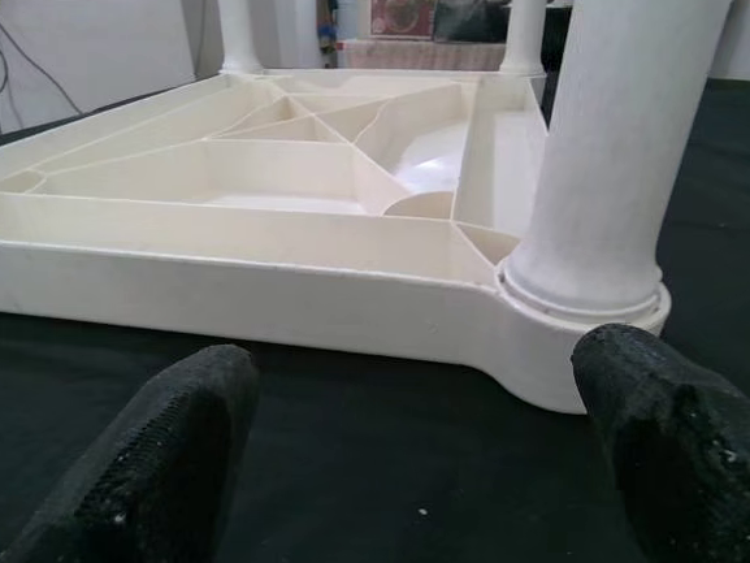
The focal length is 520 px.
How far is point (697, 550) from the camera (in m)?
0.065
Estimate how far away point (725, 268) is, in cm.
25.4
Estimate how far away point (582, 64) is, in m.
0.138
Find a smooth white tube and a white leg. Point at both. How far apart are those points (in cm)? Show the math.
Smooth white tube: at (640, 48), depth ≈ 13.0 cm
White leg: at (235, 16), depth ≈ 55.0 cm
Gap in the image plane ≈ 31.8 cm
Depth gap = 55.0 - 13.0 = 42.0 cm
Total distance = √(gap in the image plane² + depth gap²) = √(31.8² + 42.0²) = 52.7 cm
